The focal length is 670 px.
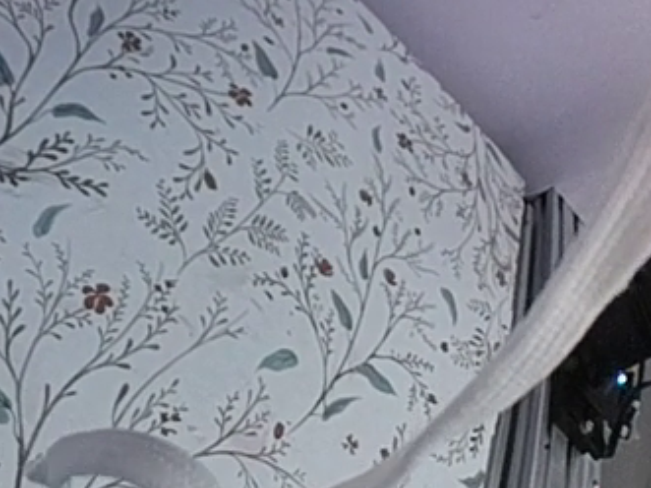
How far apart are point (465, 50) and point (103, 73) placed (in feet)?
1.384

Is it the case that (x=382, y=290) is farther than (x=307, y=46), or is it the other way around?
(x=307, y=46)

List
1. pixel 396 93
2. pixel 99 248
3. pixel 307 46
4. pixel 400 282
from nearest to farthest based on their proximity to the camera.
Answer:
pixel 99 248
pixel 400 282
pixel 307 46
pixel 396 93

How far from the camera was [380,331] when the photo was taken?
0.377 m

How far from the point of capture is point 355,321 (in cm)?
36.5

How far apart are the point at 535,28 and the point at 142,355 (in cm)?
51.4

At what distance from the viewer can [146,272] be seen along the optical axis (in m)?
0.283

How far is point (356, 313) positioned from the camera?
37.1 cm

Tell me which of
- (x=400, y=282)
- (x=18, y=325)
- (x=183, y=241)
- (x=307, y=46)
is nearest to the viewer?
(x=18, y=325)

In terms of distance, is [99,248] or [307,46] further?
[307,46]

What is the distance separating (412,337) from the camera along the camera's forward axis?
396 mm

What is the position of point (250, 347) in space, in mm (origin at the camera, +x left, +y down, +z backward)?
(34, 47, -305)

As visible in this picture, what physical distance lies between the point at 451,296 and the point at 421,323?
0.167 ft

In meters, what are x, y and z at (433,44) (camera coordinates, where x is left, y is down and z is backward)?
(-0.111, -0.197, -0.647)

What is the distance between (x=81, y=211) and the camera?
0.274 meters

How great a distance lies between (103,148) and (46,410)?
132mm

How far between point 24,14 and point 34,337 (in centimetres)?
17.5

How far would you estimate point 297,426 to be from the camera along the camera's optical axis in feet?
0.989

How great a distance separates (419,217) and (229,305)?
0.202 m

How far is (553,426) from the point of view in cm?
46.6

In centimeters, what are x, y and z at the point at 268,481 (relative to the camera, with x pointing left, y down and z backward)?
(2.2, 10.1, -27.5)

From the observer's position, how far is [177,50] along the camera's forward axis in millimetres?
375

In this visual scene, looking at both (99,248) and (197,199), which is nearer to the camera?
(99,248)
